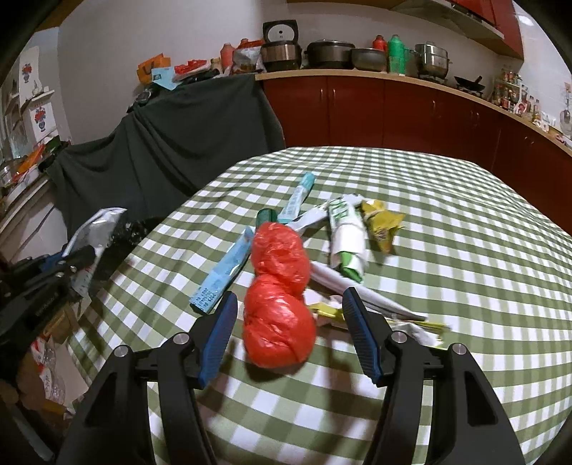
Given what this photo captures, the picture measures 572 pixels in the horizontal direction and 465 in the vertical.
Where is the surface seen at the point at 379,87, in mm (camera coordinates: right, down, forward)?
(520, -879, 961)

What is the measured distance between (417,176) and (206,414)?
427mm

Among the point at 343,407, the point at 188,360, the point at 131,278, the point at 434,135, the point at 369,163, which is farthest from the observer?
the point at 434,135

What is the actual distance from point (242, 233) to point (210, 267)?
0.172 ft

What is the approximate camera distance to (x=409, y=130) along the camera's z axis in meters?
1.095

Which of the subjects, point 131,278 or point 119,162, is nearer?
point 131,278

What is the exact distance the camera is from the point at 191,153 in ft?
4.042

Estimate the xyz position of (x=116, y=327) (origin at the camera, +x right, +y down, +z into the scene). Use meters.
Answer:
(-0.162, 0.082, 0.146)

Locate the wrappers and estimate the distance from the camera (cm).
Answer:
[343,229], 17.9 cm

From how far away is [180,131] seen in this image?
114.5 cm

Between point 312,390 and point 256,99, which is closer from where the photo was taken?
point 312,390

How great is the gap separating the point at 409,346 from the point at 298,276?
7.7 centimetres

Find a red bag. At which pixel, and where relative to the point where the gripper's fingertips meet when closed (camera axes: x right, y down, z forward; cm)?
[279, 283], offset (-0.7, -1.1, -0.1)

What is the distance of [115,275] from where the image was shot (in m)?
0.193

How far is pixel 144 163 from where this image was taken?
3.964 ft

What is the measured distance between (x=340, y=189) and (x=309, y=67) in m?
1.410

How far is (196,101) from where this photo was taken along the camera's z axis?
3.432ft

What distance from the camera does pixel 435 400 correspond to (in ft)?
0.165

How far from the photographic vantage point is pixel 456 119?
3.201 feet
